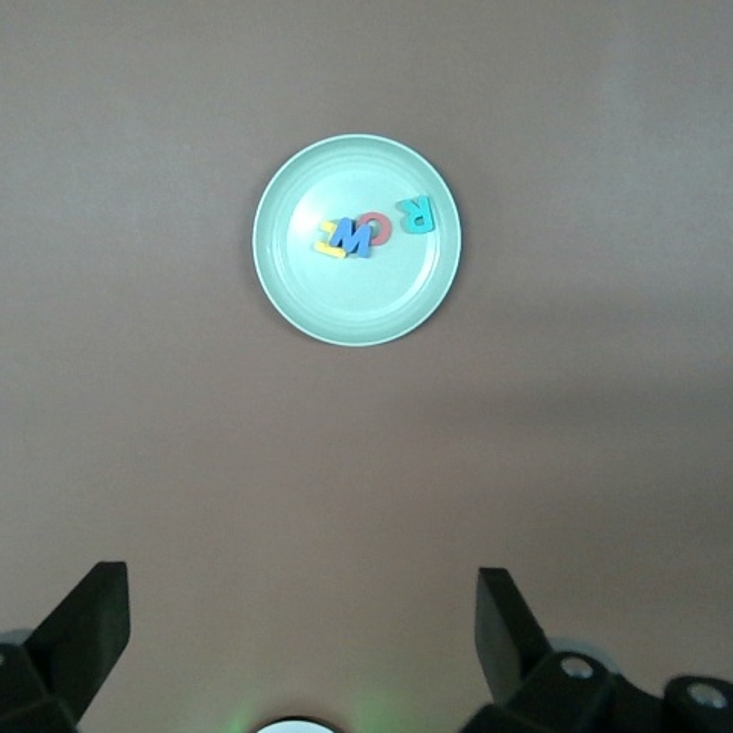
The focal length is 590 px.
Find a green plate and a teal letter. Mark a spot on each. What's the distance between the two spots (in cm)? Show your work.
Green plate: pixel (368, 297), depth ≈ 59.6 cm
Teal letter: pixel (419, 222), depth ≈ 57.7 cm
Offset in the image plane ≈ 8.6 cm
Depth offset = 59.6 − 57.7 = 1.9 cm
Total distance = √(offset in the image plane² + depth offset²) = √(8.6² + 1.9²) = 8.8 cm
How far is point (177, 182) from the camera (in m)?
0.584
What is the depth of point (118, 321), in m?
0.615
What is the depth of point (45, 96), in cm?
57.0
